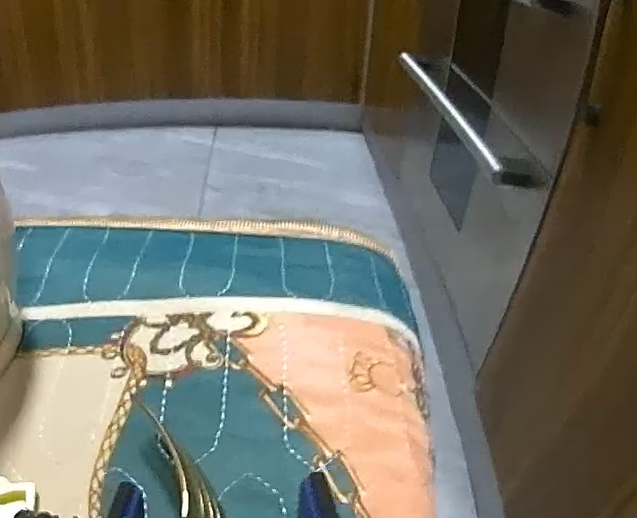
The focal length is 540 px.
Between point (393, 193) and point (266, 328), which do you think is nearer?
point (266, 328)

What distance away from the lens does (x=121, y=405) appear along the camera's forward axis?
156mm

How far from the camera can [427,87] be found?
2.712ft

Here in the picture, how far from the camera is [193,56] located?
1.444 meters

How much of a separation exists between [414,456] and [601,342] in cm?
35.9

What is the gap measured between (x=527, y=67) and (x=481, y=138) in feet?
0.381

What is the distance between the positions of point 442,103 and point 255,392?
68.4 centimetres

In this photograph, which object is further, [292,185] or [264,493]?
[292,185]

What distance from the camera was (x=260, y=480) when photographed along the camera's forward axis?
0.140 meters

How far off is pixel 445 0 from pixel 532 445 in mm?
708

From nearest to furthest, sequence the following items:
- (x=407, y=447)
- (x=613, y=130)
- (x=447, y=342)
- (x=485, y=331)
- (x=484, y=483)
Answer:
(x=407, y=447)
(x=613, y=130)
(x=484, y=483)
(x=485, y=331)
(x=447, y=342)

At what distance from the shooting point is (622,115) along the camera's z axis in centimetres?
41.0

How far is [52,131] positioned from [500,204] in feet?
4.569

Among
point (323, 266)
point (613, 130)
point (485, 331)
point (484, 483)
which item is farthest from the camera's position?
point (485, 331)

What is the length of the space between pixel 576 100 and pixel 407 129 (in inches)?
25.35

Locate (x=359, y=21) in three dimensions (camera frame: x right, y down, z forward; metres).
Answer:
(0.135, -0.675, 1.423)

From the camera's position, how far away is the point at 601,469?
1.320ft

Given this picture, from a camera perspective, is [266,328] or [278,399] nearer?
[278,399]

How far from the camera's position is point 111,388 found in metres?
0.161

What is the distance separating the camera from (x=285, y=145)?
4.998ft

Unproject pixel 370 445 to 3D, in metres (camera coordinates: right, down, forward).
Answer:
(0.016, 0.055, 0.153)

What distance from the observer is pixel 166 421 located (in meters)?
0.153

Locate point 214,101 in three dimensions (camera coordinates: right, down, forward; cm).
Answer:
(-29.1, -47.4, 153.5)
